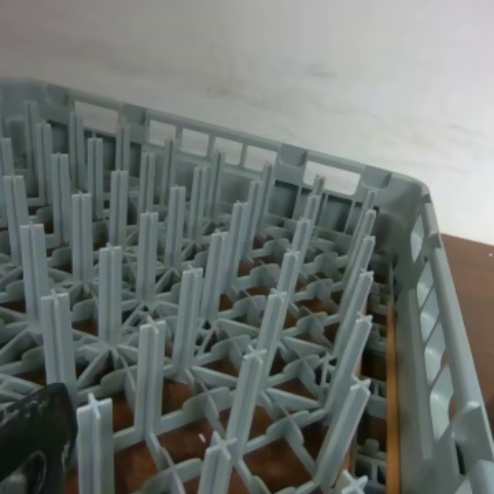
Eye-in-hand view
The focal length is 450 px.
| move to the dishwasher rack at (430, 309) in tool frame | right by 93 millimeters / down by 101 millimeters / forward by 186 millimeters |
